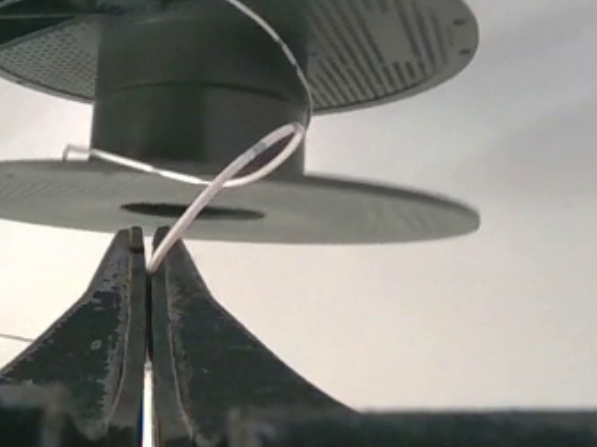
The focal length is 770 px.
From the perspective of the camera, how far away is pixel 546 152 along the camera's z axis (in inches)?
17.98

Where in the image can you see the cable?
[223, 180]

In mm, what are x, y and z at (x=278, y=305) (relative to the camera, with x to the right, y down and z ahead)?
(-14, 49, 477)

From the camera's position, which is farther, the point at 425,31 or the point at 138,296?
the point at 425,31

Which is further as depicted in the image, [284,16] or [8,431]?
[284,16]

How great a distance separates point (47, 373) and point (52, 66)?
226 mm

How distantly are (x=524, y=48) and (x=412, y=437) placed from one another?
1.540ft

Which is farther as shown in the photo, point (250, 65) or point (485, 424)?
point (250, 65)

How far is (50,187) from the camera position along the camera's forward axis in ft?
0.719

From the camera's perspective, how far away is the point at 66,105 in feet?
1.824

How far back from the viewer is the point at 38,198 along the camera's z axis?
0.773 ft

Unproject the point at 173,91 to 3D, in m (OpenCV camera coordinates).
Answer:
(-0.041, -0.043, 0.244)

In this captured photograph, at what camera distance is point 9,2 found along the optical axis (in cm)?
21.1

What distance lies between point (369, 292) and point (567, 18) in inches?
7.72

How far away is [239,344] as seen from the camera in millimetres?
92

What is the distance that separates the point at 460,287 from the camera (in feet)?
1.485

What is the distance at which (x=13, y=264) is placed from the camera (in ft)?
1.762

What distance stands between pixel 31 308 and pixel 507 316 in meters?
0.308

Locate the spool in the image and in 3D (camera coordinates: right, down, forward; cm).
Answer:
(207, 97), at (-3.0, -4.1, 24.5)
